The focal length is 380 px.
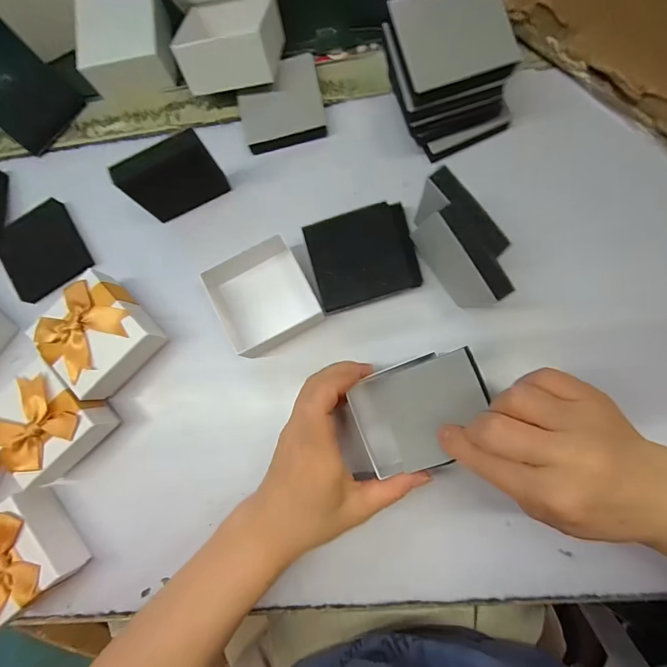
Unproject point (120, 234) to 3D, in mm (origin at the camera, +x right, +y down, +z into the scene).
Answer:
(-179, -83, 325)

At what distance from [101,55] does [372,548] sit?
441 mm

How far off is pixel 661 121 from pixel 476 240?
0.192 metres

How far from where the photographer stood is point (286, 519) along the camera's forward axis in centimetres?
22.8

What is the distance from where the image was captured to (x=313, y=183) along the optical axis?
32.6cm

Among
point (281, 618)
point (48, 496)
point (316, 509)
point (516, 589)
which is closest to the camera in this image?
point (316, 509)

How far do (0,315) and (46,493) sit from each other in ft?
0.487

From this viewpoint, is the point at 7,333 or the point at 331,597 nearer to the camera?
the point at 331,597

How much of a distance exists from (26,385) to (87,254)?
0.386 ft

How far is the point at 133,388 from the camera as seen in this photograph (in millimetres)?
312

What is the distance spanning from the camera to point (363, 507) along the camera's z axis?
233 mm

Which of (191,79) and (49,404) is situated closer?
(49,404)

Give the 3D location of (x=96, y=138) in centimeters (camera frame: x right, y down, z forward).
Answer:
(-20.7, -16.9, 34.1)

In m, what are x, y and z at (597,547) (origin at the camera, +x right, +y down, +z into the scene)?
(0.182, 0.148, 0.260)

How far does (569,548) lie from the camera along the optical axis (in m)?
0.261

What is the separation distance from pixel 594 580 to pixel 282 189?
37.1 centimetres

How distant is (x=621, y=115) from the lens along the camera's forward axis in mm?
300

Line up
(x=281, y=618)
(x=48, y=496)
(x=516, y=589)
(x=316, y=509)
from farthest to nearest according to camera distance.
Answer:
(x=281, y=618) > (x=48, y=496) > (x=516, y=589) > (x=316, y=509)

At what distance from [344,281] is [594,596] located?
0.277 m

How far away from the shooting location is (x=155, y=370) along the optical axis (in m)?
0.315

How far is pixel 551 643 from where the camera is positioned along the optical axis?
11.67 inches

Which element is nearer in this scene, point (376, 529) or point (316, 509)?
point (316, 509)

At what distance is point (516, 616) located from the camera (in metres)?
0.313
